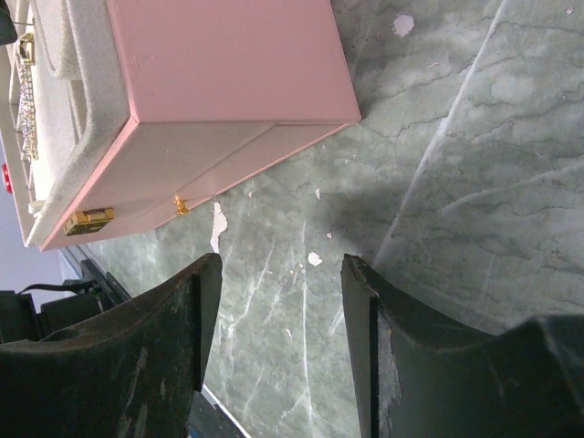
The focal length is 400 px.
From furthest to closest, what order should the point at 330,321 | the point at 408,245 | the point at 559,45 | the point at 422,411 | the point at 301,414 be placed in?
the point at 301,414 > the point at 330,321 > the point at 408,245 > the point at 559,45 > the point at 422,411

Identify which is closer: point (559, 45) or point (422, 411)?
point (422, 411)

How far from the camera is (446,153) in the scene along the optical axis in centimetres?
11.6

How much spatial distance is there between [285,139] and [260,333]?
11.9 centimetres

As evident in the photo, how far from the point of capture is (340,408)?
173mm

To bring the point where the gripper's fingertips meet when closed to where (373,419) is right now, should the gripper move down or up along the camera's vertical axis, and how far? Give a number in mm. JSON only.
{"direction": "down", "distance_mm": 28}

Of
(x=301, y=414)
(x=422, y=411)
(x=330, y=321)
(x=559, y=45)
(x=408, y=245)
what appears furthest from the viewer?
(x=301, y=414)

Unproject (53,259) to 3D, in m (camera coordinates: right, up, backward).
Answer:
(-0.405, -0.069, -0.673)

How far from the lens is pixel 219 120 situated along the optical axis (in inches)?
4.02

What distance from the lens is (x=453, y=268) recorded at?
4.75 inches

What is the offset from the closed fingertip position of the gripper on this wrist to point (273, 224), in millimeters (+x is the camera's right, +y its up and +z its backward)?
(-5, 15, -40)

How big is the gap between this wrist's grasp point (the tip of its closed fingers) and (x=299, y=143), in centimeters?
4.7

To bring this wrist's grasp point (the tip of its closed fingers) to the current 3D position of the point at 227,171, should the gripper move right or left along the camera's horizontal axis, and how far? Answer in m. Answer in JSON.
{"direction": "left", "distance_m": 0.023}

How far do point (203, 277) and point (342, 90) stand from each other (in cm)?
7.7

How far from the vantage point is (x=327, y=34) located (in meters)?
0.134

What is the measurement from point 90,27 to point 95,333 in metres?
0.066

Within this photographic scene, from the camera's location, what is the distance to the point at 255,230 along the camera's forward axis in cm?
20.2

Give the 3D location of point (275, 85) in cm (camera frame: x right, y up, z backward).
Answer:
(-0.5, 3.9, -11.5)

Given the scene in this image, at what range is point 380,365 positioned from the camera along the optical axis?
0.268ft

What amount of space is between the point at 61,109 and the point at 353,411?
0.167 meters

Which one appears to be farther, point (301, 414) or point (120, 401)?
point (301, 414)

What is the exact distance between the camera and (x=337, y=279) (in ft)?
0.530

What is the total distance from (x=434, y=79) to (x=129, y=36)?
83 mm

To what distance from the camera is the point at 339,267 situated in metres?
0.159

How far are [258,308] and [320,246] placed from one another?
0.217 ft

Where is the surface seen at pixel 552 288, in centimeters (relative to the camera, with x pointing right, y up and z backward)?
(6.7, -1.8, -10.0)

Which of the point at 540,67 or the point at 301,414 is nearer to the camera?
the point at 540,67
